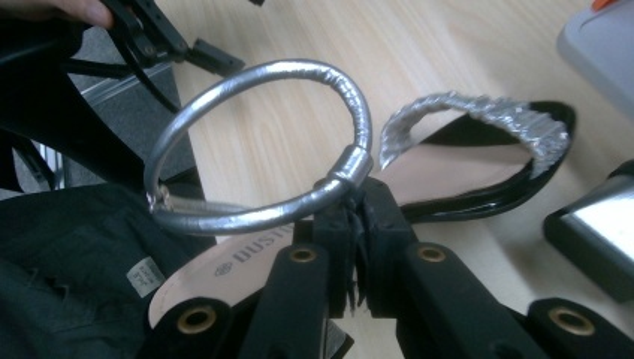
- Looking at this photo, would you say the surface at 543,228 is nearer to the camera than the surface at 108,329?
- yes
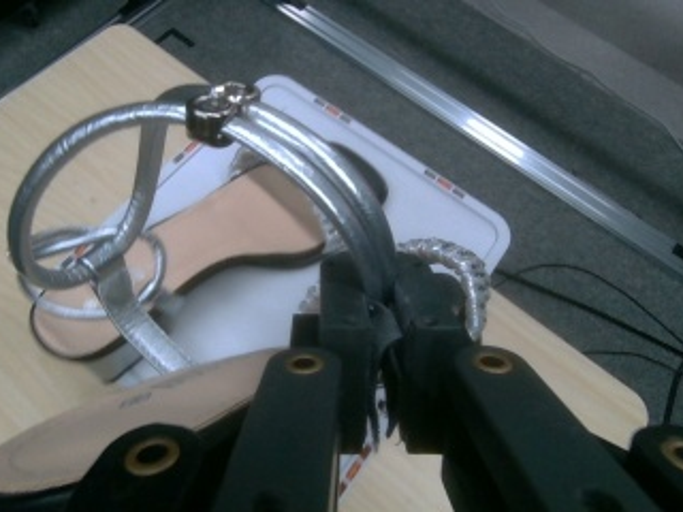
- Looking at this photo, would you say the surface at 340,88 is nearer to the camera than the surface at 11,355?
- no
